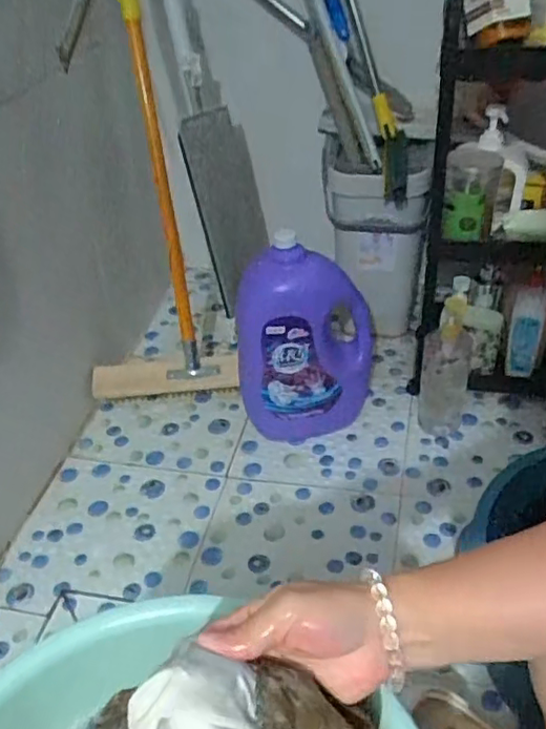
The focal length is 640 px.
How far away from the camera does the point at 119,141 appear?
1196mm

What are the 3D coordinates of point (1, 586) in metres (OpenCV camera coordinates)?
(-0.400, 0.329, 0.935)

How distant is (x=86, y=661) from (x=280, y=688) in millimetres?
202

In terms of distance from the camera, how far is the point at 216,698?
302 mm

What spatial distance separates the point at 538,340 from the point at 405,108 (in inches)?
20.76

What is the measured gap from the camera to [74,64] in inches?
43.62

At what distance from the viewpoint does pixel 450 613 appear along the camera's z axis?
0.323 metres

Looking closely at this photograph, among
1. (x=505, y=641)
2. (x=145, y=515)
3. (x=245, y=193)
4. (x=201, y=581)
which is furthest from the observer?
(x=245, y=193)

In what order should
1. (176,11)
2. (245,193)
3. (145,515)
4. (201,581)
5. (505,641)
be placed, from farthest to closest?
1. (245,193)
2. (176,11)
3. (145,515)
4. (201,581)
5. (505,641)

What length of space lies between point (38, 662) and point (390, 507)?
0.654 metres

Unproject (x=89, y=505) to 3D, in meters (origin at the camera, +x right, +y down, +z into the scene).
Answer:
(-0.298, 0.232, 1.040)

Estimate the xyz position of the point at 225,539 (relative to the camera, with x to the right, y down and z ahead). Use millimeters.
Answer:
(-74, 273, 974)

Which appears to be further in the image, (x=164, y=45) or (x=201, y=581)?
(x=164, y=45)

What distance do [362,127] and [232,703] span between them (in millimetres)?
1005

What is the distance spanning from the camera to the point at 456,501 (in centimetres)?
98.8

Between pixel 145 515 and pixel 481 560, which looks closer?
pixel 481 560

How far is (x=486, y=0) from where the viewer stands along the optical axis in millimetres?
895

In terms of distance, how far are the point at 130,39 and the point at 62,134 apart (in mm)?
229

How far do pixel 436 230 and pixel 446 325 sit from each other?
234 mm

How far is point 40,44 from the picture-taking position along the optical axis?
1.090 meters

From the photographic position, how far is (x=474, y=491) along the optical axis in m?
0.999

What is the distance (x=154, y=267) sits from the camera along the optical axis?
1.343 metres

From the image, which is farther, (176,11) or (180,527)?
(176,11)
